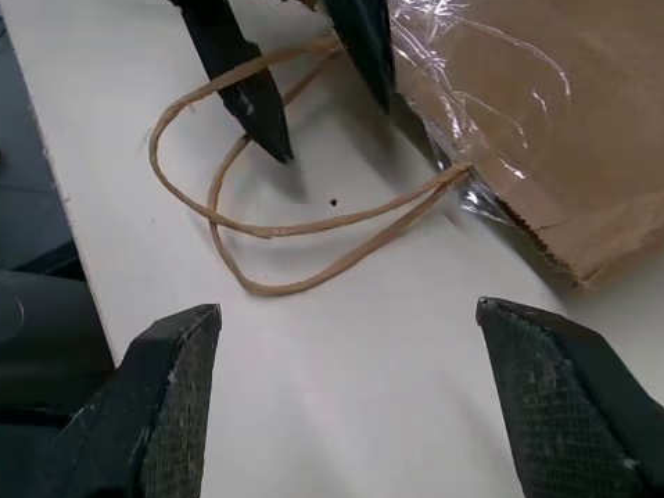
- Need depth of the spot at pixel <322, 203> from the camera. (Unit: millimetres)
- 218 mm
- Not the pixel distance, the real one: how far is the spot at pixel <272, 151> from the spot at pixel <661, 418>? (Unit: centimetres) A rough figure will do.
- 16 cm
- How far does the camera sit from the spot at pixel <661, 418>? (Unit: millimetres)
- 65 mm
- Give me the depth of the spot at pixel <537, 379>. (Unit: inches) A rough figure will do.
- 3 in
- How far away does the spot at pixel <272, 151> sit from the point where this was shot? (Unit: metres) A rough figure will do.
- 0.20 m
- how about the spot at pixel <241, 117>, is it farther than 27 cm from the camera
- no
